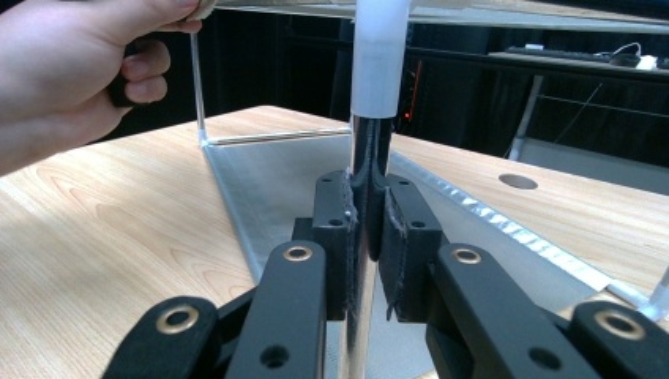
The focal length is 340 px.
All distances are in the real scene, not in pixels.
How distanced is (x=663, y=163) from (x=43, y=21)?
2.024 metres

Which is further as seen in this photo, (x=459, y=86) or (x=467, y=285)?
(x=459, y=86)

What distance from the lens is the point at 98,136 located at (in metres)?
0.233

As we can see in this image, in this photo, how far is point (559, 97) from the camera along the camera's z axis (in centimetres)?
157.7

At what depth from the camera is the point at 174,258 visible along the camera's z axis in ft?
0.948

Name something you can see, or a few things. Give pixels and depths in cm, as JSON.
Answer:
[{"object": "white sleeve", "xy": [379, 60], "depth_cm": 8.1}]

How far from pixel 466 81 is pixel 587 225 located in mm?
1381

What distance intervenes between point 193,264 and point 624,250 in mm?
405

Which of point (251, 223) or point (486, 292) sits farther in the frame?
point (251, 223)

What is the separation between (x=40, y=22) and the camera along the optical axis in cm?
18.4

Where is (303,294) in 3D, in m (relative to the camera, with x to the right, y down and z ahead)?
(-0.005, 0.019, 0.061)

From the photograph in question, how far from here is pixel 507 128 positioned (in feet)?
5.623

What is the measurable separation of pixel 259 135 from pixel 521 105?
59.05 inches

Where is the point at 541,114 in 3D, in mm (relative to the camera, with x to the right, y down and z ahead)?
(993, -357, 1625)

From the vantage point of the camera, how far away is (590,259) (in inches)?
12.51

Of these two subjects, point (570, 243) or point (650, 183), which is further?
point (650, 183)

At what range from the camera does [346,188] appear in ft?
0.308

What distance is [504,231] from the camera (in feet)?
1.157
